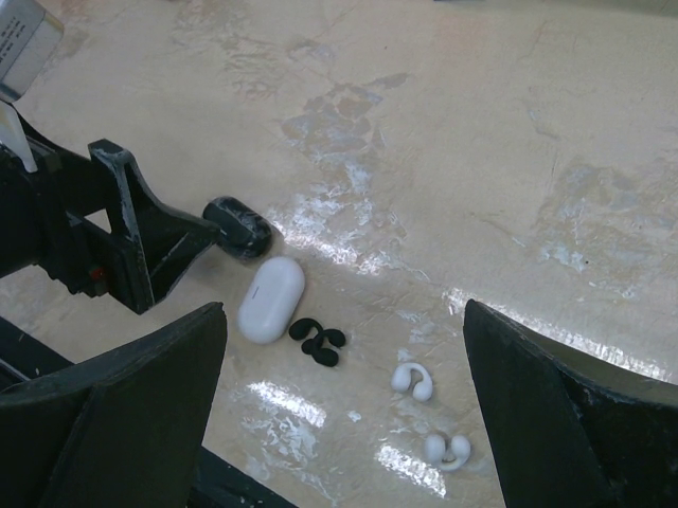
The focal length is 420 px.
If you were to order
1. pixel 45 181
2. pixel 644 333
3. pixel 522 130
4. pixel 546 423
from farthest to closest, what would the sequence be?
pixel 522 130 > pixel 644 333 > pixel 45 181 > pixel 546 423

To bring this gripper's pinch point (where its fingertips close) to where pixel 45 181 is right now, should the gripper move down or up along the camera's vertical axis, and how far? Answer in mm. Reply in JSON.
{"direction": "up", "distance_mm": 55}

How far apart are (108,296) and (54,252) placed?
17.1 centimetres

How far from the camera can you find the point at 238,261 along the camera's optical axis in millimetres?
345

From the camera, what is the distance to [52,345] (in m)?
0.376

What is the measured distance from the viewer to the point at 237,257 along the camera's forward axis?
32.8 centimetres

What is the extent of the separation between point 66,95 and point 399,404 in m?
0.486

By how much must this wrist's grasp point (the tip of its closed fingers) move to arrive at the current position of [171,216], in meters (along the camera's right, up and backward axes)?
(-0.103, 0.044, -0.098)

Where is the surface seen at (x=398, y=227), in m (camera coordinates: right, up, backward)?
(0.039, 0.025, -0.315)

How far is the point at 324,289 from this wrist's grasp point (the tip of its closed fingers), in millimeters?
170

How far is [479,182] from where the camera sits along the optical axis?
30.7 cm

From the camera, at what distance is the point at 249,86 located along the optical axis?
0.392 metres

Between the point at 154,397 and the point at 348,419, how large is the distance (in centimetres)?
21.5

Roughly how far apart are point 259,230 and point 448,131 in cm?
16.6

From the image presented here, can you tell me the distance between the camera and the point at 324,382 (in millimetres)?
300

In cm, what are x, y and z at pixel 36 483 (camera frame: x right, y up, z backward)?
(-4.6, -3.3, -6.2)

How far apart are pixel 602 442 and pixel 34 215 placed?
24.8 cm

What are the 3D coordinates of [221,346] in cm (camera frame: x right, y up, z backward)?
(-4.3, -2.9, -14.2)

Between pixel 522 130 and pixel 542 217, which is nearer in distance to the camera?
pixel 542 217

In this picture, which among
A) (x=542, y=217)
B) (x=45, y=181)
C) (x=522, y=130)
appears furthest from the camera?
(x=522, y=130)

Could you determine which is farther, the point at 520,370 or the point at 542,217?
the point at 542,217

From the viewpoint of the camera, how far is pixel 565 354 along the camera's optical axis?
3.68 inches

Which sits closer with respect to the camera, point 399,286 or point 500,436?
point 500,436

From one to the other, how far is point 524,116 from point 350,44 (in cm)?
16.8

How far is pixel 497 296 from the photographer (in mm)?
283

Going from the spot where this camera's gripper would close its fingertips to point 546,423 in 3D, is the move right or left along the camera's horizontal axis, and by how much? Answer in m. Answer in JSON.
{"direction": "right", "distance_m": 0.043}

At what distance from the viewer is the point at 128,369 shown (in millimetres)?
84
